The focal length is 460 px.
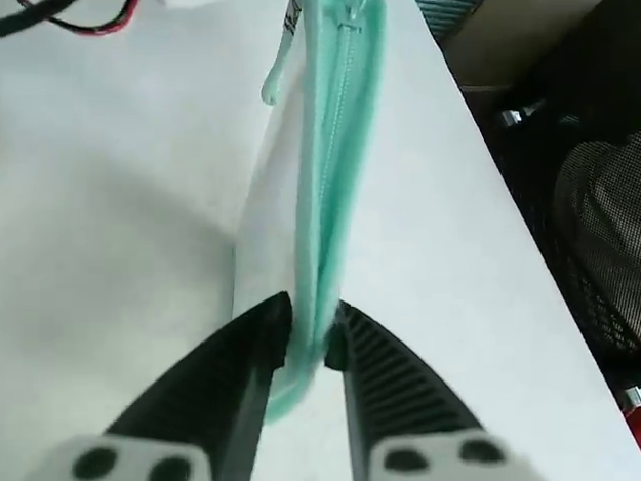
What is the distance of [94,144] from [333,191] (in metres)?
0.21

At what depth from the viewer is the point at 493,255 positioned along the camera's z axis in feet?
1.42

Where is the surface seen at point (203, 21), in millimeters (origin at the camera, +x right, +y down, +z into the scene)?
(-86, -162, 346)

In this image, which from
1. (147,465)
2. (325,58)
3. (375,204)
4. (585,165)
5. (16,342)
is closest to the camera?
(147,465)

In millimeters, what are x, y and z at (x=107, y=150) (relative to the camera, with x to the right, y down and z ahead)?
(-128, -54, 283)

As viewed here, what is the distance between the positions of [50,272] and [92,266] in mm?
20

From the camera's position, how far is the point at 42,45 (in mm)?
281

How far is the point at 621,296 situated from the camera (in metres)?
0.64

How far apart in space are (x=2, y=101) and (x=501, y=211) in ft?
1.35

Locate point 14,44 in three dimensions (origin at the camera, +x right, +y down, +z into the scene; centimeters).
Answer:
(-17.8, -11.4, 27.2)

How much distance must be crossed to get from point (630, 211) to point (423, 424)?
0.69 meters

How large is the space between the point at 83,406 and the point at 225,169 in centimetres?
16.5

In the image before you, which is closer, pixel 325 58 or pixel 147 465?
pixel 147 465

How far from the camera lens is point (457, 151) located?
455mm

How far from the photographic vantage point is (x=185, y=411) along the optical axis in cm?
8.7

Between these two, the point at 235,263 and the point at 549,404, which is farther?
the point at 549,404

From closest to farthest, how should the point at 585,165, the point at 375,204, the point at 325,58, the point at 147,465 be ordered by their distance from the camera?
the point at 147,465, the point at 325,58, the point at 375,204, the point at 585,165

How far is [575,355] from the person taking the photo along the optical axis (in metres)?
0.45

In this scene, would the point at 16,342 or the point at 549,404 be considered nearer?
the point at 16,342

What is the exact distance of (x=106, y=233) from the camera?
0.27m

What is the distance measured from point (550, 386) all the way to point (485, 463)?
0.40 m

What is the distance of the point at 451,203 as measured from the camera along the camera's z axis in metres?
0.43

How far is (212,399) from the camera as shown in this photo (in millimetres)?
91
